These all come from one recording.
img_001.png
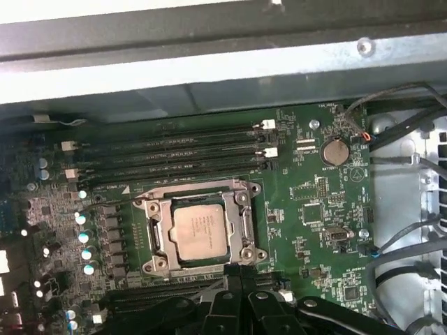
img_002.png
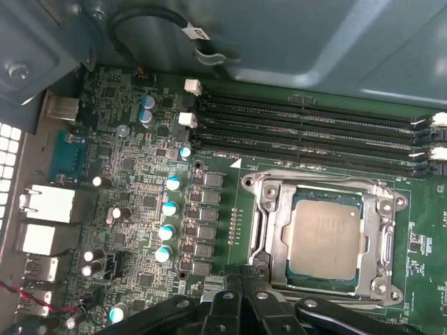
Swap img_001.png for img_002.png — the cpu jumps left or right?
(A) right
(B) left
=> A
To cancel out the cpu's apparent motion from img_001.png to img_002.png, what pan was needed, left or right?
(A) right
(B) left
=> A
